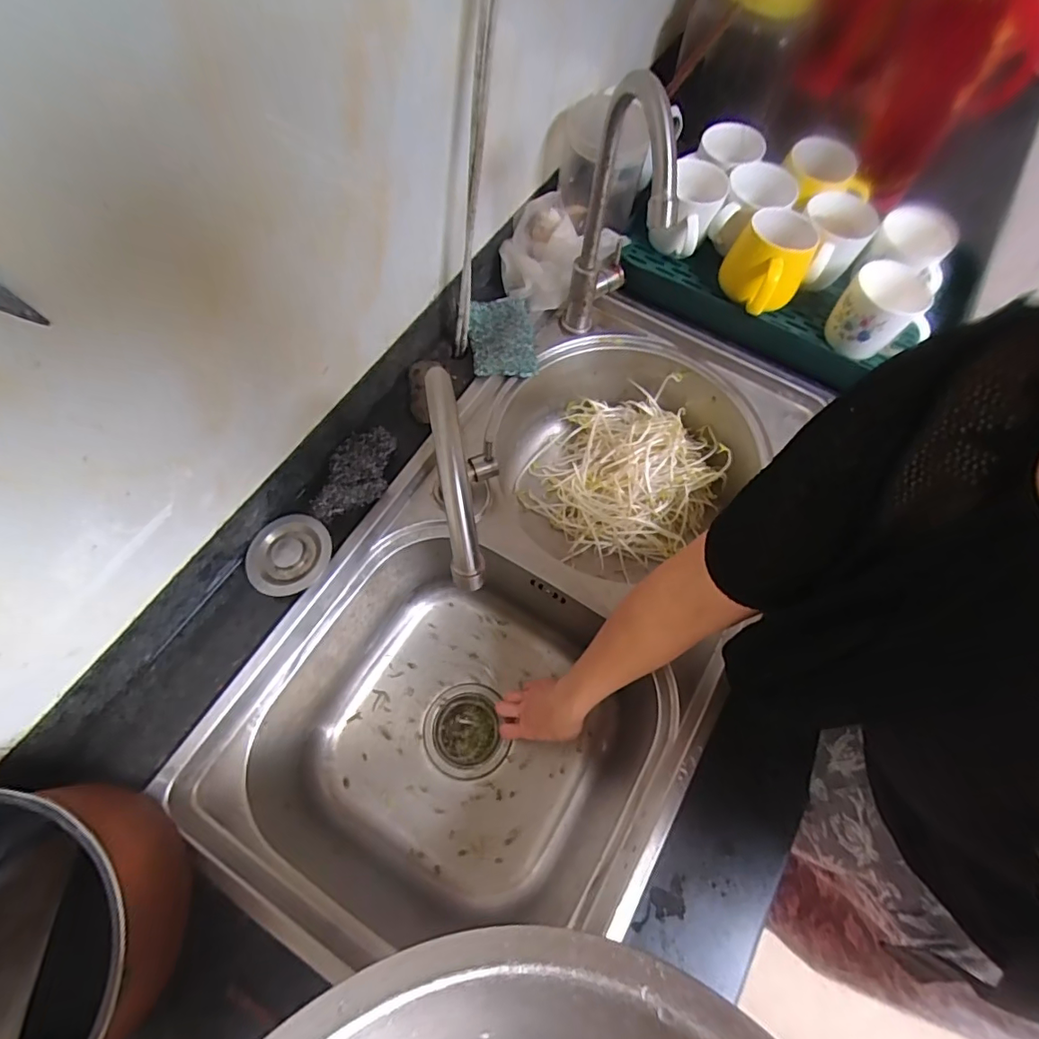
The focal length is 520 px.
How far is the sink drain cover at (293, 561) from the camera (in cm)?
52.7
